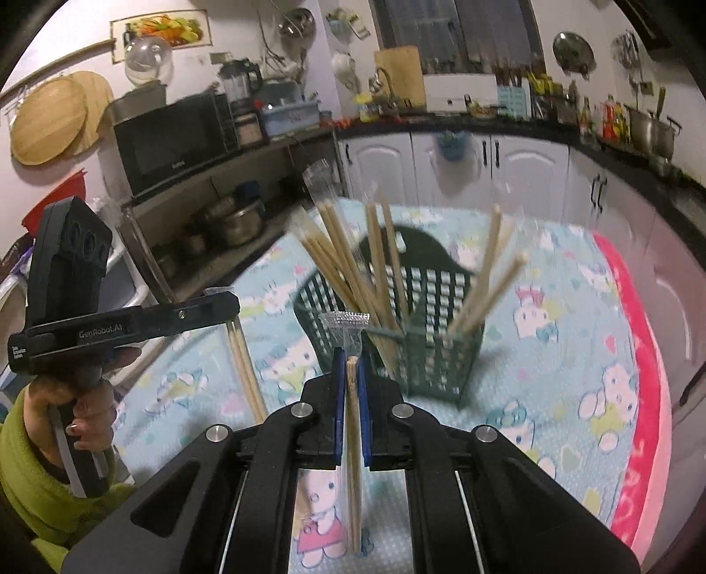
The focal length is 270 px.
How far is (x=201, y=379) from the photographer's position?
0.337 metres

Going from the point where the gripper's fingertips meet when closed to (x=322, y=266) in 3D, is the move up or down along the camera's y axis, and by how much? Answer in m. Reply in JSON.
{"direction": "up", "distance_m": 0.055}

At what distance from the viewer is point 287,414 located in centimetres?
7.7

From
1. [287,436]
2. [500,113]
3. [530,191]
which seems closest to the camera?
[287,436]

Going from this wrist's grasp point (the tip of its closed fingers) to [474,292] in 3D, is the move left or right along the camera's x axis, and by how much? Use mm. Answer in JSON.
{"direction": "right", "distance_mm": 107}

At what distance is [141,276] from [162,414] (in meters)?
0.649

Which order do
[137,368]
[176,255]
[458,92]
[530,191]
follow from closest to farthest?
[137,368] < [176,255] < [530,191] < [458,92]

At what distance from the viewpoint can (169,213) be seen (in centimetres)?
99.0

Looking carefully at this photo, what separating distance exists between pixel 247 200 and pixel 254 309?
0.807m

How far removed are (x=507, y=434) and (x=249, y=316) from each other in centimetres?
41.0

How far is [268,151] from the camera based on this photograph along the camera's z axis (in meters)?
1.002

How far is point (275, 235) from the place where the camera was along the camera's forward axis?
1.126 meters

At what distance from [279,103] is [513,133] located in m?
1.168

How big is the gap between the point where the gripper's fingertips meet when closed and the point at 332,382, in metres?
0.033

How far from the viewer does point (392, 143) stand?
4.176ft

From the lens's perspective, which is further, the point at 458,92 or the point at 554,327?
the point at 458,92

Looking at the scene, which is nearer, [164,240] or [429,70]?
[164,240]

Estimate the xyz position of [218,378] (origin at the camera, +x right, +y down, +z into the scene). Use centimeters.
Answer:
(-18.7, 12.4, 33.6)

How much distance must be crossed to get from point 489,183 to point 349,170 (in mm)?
792

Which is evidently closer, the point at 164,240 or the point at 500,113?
the point at 164,240

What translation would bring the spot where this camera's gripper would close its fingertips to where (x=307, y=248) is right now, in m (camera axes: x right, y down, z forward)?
(-0.035, -0.068, 0.076)

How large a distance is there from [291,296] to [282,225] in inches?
30.66

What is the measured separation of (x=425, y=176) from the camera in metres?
1.312

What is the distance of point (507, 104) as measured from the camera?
3.908 ft

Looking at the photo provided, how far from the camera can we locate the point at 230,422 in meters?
0.277

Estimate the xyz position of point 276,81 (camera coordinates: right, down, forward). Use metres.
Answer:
(-0.405, -1.121, 1.101)

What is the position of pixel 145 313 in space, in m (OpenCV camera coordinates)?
(-0.109, 0.012, 0.114)
